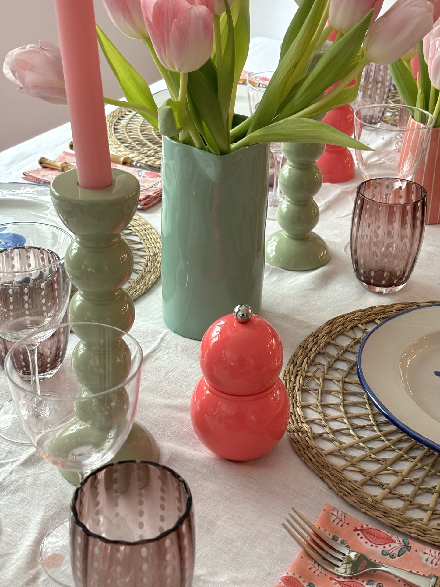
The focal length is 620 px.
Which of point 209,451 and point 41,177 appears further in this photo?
point 41,177

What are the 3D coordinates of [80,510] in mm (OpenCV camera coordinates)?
(-80, 125, 359)

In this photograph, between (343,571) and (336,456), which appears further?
(336,456)

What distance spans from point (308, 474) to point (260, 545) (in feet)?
0.27

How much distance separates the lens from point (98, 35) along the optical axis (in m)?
0.58

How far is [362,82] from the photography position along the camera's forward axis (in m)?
1.19

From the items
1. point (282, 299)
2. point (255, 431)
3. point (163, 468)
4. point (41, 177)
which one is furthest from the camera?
point (41, 177)

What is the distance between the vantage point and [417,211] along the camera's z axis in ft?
2.33

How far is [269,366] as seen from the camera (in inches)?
19.3

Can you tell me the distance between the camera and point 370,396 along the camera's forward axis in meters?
0.54

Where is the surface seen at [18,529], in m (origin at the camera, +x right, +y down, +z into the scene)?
(-0.15, 0.17, 0.46)

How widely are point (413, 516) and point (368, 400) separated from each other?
0.13 m

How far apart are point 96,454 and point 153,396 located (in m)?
0.16

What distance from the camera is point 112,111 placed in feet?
3.84

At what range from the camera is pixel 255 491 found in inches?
19.6

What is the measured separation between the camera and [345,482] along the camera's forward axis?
0.50 meters

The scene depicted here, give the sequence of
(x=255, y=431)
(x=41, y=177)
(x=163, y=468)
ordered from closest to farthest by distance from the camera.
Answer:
(x=163, y=468), (x=255, y=431), (x=41, y=177)

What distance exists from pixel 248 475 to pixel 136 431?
0.10 metres

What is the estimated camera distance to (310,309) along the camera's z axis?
72 cm

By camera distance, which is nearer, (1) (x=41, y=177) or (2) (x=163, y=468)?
(2) (x=163, y=468)

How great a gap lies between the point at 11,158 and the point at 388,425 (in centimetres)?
75

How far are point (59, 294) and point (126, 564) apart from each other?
28cm

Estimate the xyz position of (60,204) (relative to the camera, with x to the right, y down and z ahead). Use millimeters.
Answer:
(-107, -60, 418)
